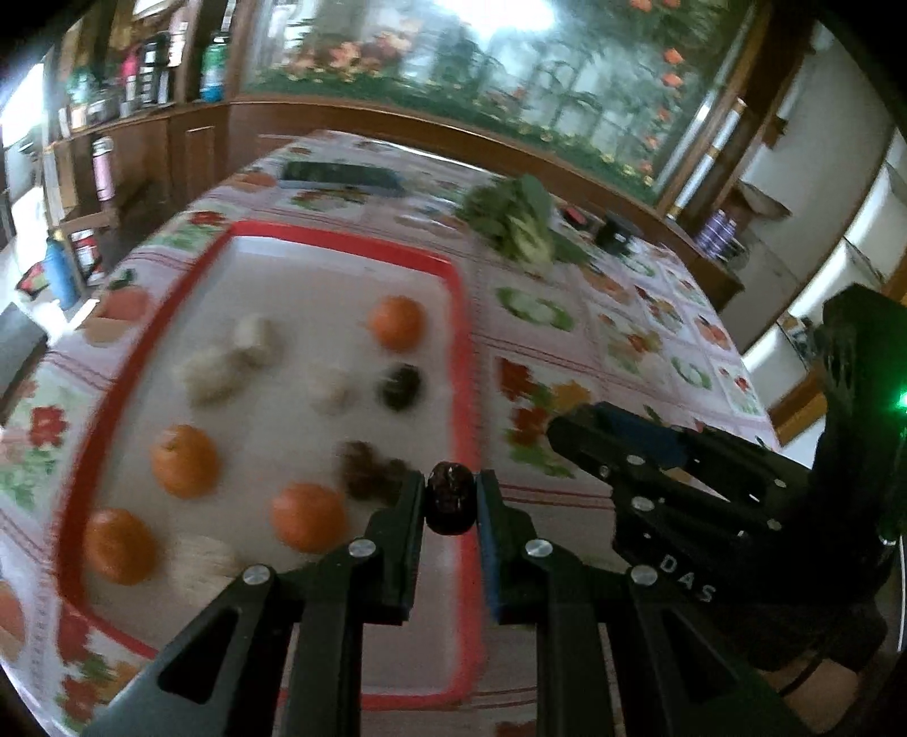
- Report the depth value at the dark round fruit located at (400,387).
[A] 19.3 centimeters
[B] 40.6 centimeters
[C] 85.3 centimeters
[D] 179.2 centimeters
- A
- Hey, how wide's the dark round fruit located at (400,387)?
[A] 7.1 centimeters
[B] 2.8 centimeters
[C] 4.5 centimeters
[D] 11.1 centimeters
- B
